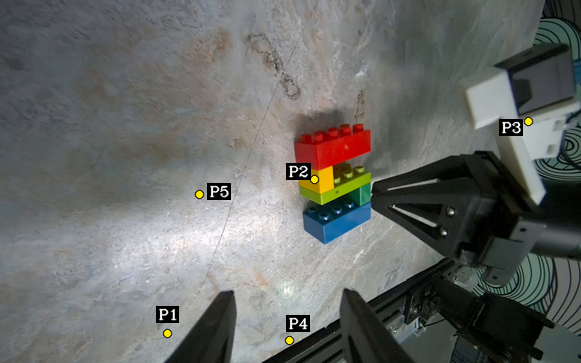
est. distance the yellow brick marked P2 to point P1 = 16.1 centimetres.
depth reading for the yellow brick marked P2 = 17.3 centimetres.
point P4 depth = 23.2 centimetres.
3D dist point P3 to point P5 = 23.0 centimetres.
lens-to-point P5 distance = 14.7 centimetres.
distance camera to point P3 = 13.6 centimetres.
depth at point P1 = 15.7 centimetres.
